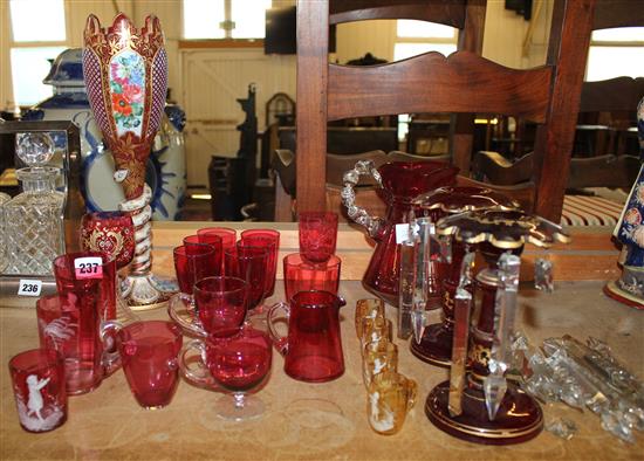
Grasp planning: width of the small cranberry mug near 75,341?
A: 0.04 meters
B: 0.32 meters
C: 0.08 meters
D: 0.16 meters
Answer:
C
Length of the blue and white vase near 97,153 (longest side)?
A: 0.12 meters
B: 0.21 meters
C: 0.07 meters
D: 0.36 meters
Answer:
D
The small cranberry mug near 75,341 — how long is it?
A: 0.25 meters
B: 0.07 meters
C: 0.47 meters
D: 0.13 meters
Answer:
D
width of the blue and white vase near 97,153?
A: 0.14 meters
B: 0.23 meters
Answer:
B
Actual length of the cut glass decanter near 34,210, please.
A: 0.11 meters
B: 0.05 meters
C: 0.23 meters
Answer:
C
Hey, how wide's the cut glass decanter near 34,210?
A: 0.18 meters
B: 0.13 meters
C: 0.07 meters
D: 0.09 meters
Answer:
D
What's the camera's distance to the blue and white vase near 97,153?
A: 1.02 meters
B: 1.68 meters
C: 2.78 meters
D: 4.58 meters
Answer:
B
